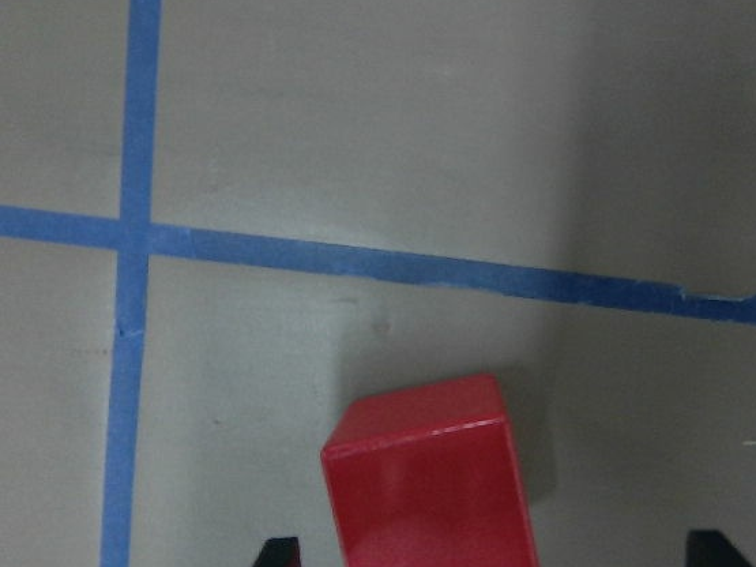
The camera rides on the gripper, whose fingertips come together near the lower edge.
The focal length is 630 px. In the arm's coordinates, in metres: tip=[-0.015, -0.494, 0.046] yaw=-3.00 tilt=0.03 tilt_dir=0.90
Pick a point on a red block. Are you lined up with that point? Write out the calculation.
Red block: pixel (418, 461)
Where the gripper would land: (488, 545)
Offset right in the picture ≈ -0.017 m
Offset up in the picture ≈ 0.023 m
Picture right, in the arm's axes = (cos(yaw), sin(yaw)) = (cos(-3.00), sin(-3.00)) = (-0.990, -0.141)
Picture up, in the arm's axes = (-sin(yaw), cos(yaw)) = (0.141, -0.990)
Move = offset right × picture right + offset up × picture up = -0.017 × (-0.990, -0.141) + 0.023 × (0.141, -0.990) = (0.020, -0.020) m
Target = tip + move = (-0.015, -0.494) + (0.020, -0.020) = (0.005, -0.514) m
Distance to move = √(0.020² + (-0.020)²) = 0.028 m
Lined up (within 0.02 m)? 0.028 ≥ 0.02, so no
